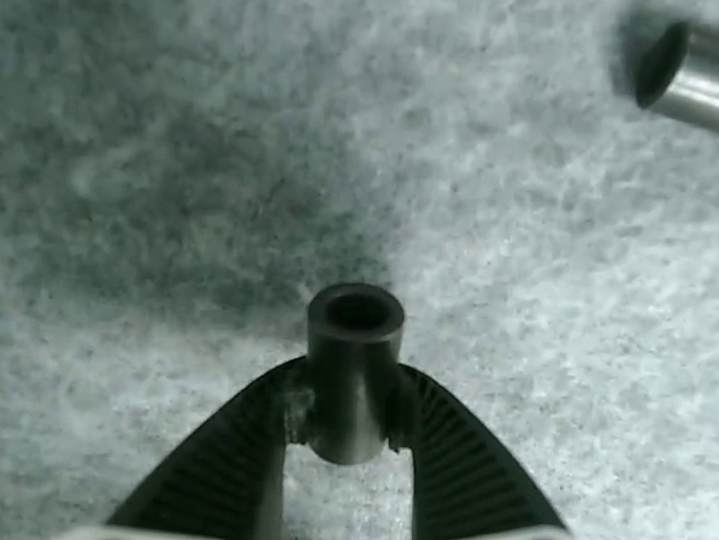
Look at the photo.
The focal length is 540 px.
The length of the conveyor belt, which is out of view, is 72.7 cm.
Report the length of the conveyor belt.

The conveyor belt is 72.7 cm long.

Taking depth into account, what's the distance between the spot at (x=72, y=117) and the spot located at (x=354, y=352)? [millimeters] Number only.

89

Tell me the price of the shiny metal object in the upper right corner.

Can't tell from the photo.

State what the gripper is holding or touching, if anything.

The gripper is holding a dark, hollow cylinder.

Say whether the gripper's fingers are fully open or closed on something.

The gripper is closed on something.

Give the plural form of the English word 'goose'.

The plural of 'goose' is 'geese'.

